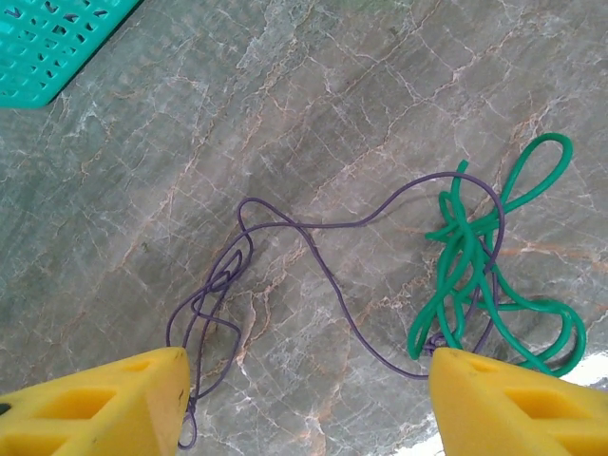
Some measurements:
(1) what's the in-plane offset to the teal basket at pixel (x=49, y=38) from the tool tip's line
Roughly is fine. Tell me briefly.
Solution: That's 6 in to the left and 3 in up.
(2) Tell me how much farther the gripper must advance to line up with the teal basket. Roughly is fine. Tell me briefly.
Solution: 7 in or so.
